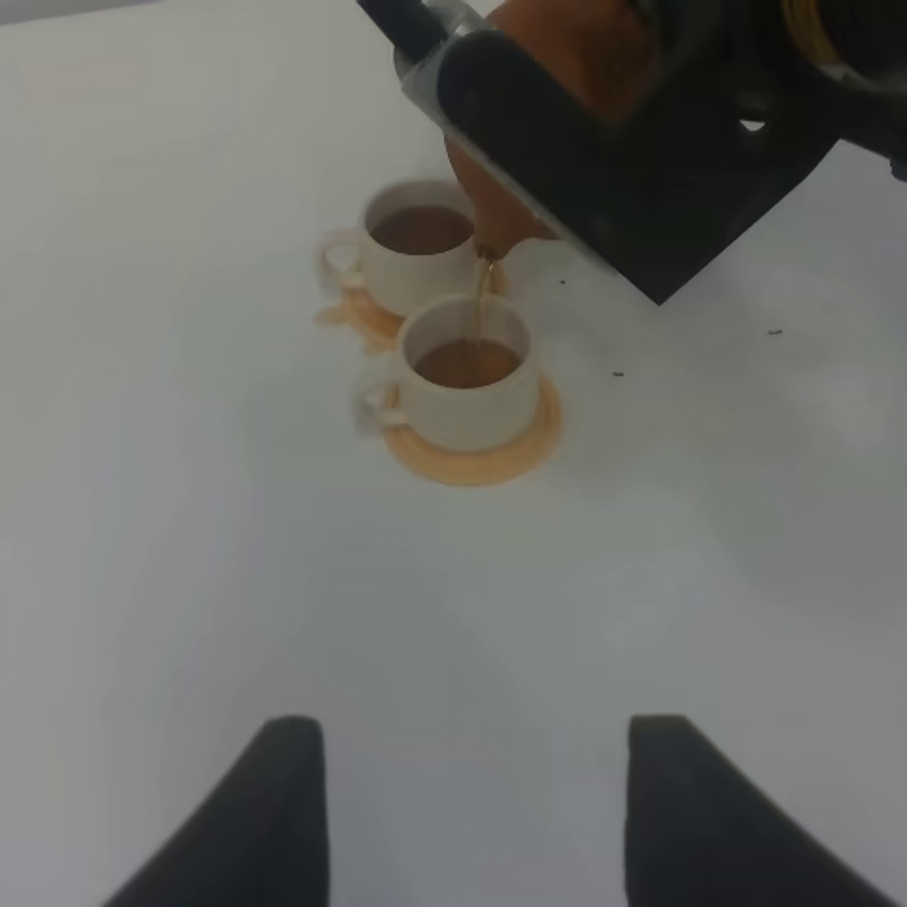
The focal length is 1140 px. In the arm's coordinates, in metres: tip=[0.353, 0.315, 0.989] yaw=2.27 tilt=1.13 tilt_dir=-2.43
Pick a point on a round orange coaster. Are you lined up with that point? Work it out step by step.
Round orange coaster: at (482, 452)
Spot straight below the gripper: below the picture
Gap right in the picture ~ 0.001 m
Gap up in the picture ~ 0.185 m
Picture right, in the arm's axes = (cos(yaw), sin(yaw)) = (cos(2.27), sin(2.27)) = (-0.644, 0.765)
Picture up, in the arm's axes = (-sin(yaw), cos(yaw)) = (-0.765, -0.644)
Move = gap right * picture right + gap up * picture up = 0.001 * (-0.644, 0.765) + 0.185 * (-0.765, -0.644) = (-0.142, -0.118) m
New position = tip + move = (0.353, 0.315) + (-0.142, -0.118) = (0.211, 0.197) m
Length of the move = sqrt((-0.142)**2 + (-0.118)**2) = 0.185 m
Lined up (within 0.02 m)? 0.185 >= 0.02, so no
